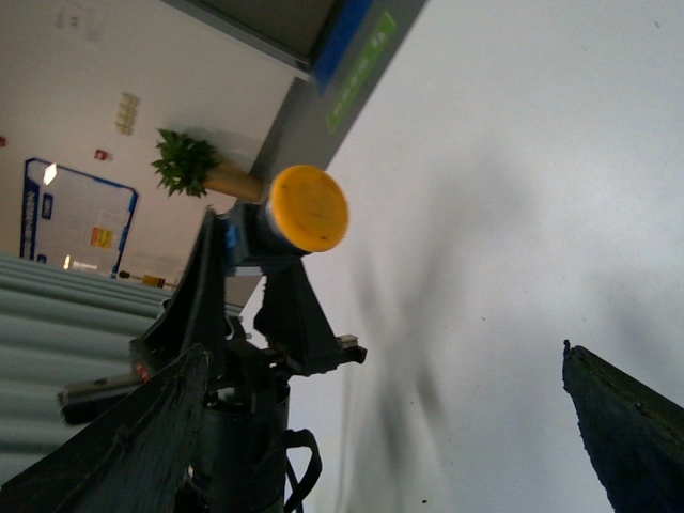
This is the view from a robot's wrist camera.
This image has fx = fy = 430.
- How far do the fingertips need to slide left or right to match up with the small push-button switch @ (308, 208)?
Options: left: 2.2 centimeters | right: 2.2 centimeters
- left: 2.2 centimeters
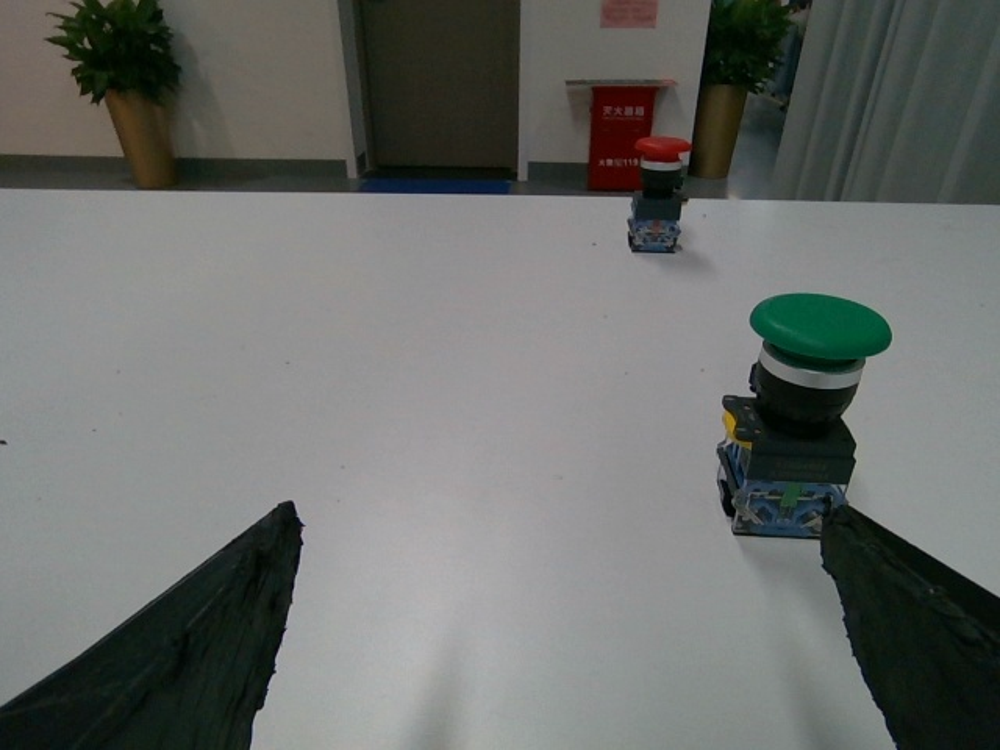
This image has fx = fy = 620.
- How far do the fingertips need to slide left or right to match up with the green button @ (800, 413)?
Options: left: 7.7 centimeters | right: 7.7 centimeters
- right: 7.7 centimeters
